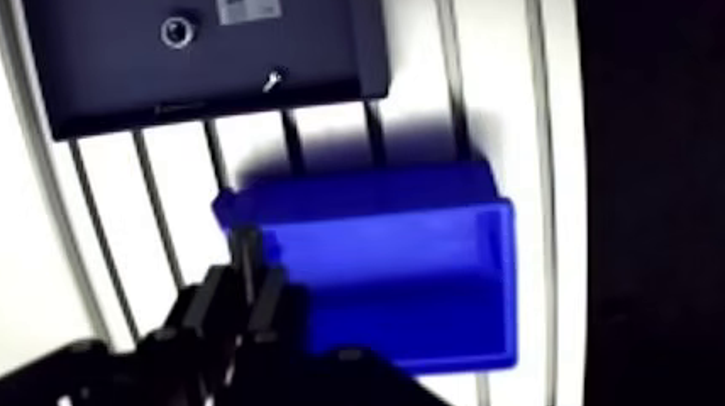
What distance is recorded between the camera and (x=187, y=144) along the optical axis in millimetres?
396

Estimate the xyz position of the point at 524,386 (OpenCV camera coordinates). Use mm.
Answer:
(117, 132, 445)

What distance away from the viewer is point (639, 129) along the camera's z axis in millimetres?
1243

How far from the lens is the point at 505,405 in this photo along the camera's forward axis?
0.453 metres

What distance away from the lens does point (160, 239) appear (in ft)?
1.390

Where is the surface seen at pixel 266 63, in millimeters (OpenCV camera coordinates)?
(-55, -80, 365)

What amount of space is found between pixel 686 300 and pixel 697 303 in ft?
0.112

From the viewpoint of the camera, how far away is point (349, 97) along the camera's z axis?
34.6 centimetres

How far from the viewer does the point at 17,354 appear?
46.3 cm

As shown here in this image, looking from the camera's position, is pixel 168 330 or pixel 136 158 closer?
pixel 168 330

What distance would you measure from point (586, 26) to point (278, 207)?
3.298 ft

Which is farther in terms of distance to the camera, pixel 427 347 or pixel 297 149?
pixel 297 149

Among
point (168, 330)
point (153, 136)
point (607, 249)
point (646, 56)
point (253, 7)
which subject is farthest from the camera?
point (607, 249)

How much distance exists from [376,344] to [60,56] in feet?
0.877

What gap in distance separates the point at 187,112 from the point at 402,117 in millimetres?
126

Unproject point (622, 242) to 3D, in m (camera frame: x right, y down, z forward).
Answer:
(0.572, 0.085, 1.349)

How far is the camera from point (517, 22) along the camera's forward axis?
0.349 m

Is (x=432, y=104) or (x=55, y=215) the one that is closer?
(x=432, y=104)

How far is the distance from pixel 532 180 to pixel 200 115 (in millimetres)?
200

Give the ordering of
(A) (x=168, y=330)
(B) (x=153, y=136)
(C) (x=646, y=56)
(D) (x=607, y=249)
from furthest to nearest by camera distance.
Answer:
(D) (x=607, y=249) > (C) (x=646, y=56) > (B) (x=153, y=136) > (A) (x=168, y=330)

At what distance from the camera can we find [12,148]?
1.290ft

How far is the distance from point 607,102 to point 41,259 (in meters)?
1.104

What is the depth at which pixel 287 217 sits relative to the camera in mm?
339
